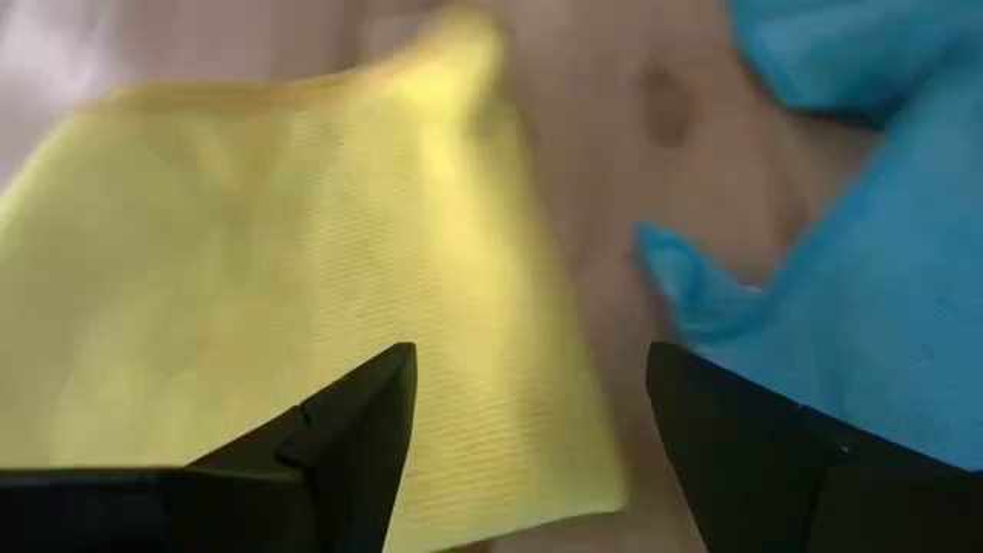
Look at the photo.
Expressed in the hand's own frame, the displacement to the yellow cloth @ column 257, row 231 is 3 inches to the left, 1 inch up and 2 inches forward.
